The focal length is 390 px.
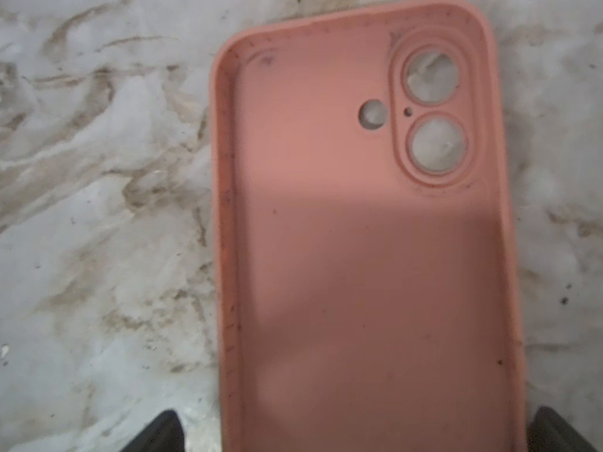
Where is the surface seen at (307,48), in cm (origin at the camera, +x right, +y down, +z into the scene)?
(0.2, -4.7, 11.0)

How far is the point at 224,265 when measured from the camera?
0.368ft

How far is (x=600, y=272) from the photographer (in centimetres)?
8.9

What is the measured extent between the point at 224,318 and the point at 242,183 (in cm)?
3.5

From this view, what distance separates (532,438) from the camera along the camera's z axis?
0.286ft

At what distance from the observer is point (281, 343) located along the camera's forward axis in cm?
10.9

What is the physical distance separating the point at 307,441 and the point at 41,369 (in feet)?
0.269

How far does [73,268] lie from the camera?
0.421 ft

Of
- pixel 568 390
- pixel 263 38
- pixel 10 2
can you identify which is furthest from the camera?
pixel 10 2

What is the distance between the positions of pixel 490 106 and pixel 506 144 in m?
0.010

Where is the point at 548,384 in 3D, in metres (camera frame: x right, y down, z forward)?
(0.062, 0.037, 0.091)

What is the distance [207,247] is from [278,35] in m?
0.060

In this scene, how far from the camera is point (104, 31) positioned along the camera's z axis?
12.8cm

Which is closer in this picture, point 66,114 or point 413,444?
point 413,444

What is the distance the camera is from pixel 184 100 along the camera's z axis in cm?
12.1

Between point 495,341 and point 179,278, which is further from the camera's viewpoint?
point 179,278

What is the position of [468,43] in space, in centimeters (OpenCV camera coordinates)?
(4.5, -4.6, 9.8)

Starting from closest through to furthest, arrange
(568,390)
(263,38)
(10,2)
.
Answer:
(568,390) → (263,38) → (10,2)

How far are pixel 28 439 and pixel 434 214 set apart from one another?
133 mm

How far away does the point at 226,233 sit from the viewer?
0.113 meters

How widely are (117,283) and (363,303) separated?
7.2 cm

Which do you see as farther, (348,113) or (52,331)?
(52,331)

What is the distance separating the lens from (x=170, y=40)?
122 millimetres
